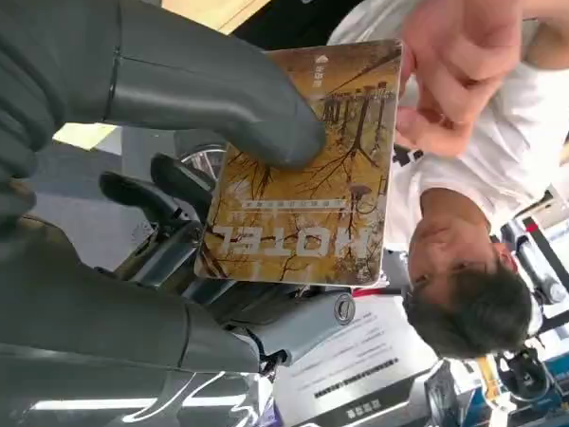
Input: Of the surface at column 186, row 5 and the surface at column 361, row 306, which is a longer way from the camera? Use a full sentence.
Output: Comparing the surface at column 361, row 306 and the surface at column 186, row 5, the more distant object is the surface at column 361, row 306.
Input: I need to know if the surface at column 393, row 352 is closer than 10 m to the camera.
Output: yep
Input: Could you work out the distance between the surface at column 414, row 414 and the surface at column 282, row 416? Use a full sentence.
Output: The surface at column 414, row 414 and the surface at column 282, row 416 are 2.27 m apart.
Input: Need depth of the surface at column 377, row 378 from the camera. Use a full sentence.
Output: The distance between the lens and the surface at column 377, row 378 is 6.63 m.
